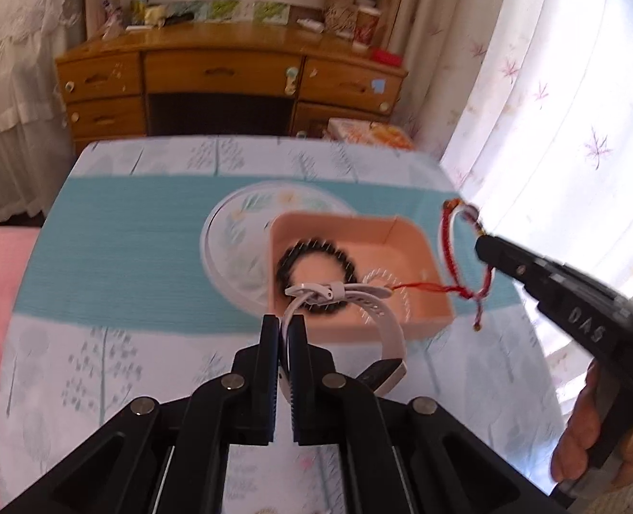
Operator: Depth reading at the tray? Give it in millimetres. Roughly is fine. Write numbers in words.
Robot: three hundred fifty-three millimetres
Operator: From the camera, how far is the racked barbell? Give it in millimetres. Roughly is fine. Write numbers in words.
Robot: racked barbell not visible
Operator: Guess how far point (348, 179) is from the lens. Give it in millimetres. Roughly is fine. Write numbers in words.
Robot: four hundred thirty-six millimetres
